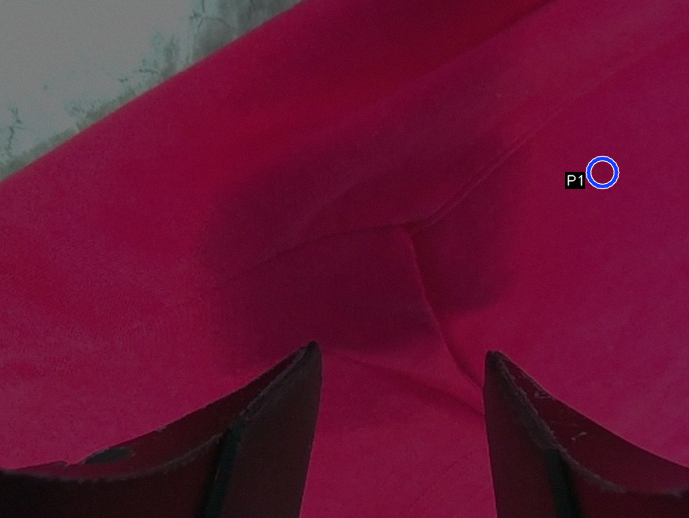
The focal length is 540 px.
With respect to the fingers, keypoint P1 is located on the right.
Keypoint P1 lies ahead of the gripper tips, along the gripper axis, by 5.5 centimetres.
